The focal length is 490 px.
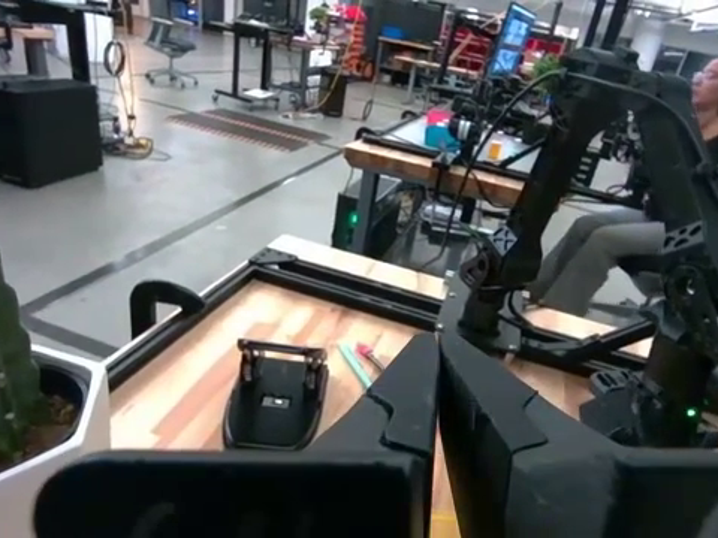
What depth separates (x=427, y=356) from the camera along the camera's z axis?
8.9 cm

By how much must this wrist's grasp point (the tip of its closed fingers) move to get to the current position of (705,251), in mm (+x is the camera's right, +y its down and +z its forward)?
(279, -35, 282)

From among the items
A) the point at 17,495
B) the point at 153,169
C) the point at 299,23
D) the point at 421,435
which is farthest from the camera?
the point at 299,23

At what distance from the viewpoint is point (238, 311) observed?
0.71 metres

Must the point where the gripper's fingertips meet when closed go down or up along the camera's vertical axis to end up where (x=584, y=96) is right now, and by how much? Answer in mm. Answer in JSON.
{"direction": "up", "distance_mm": 208}

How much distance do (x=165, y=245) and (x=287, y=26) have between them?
137.20 inches

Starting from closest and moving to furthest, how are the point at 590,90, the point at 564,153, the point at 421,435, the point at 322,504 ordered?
the point at 322,504
the point at 421,435
the point at 590,90
the point at 564,153

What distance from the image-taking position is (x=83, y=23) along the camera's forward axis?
11.948ft

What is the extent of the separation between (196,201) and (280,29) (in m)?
2.79

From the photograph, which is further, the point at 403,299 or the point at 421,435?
the point at 403,299

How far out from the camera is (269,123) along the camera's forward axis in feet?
17.36

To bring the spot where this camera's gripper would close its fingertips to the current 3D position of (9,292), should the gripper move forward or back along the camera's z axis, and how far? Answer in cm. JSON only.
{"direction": "forward", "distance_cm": 21.1}

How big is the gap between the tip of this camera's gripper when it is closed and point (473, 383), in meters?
0.03

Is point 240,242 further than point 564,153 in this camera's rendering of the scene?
Yes

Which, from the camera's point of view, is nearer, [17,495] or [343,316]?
[17,495]

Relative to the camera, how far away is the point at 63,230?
2699 millimetres

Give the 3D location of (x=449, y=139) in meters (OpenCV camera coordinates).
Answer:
(0.368, -0.524, 1.940)

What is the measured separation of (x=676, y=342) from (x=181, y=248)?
2.58 m

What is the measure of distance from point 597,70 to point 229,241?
2557 millimetres

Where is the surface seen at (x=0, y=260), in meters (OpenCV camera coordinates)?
(-0.217, -0.005, 0.311)

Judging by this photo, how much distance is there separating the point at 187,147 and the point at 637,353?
4211 mm

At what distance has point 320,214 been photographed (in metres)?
3.38

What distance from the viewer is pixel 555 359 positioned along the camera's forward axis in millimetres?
683

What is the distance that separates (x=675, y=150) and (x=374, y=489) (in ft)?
1.73

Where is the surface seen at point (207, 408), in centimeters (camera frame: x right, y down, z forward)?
(-16.4, 15.2, 54.0)

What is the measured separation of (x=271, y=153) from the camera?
4520 mm

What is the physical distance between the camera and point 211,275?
97.94 inches
